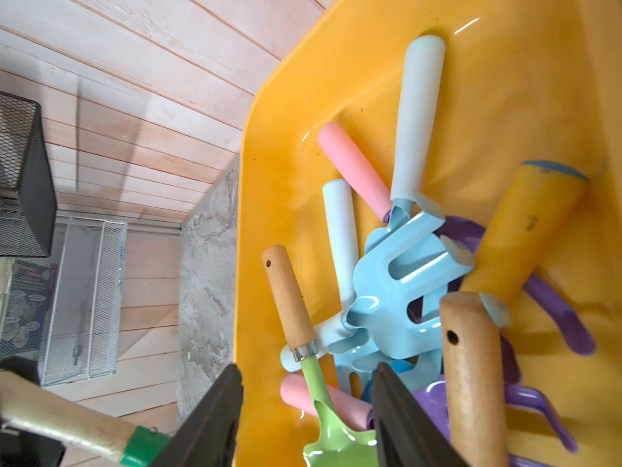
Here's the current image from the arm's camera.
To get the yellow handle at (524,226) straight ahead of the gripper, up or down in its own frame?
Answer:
Go up.
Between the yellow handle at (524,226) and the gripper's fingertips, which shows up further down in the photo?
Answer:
The gripper's fingertips are further down in the photo.
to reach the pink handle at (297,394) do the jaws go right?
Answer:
No.
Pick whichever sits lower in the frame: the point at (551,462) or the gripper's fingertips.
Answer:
The point at (551,462) is lower in the frame.
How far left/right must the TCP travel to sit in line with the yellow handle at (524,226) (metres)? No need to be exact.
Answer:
From here, 0.10 m to the right.
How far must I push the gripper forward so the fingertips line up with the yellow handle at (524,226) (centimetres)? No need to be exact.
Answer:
The yellow handle at (524,226) is 4 cm ahead.
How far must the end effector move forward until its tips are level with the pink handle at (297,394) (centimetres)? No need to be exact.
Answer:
8 cm in the pointing direction.
